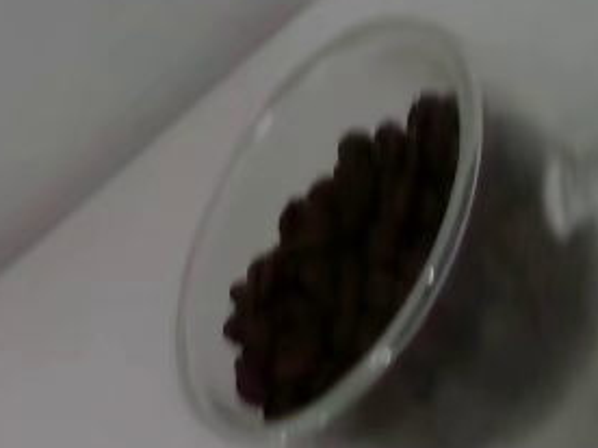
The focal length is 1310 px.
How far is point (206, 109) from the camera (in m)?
0.506
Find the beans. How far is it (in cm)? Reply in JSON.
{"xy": [352, 249], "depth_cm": 25.0}
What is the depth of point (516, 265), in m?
0.220
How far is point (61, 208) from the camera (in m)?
0.589
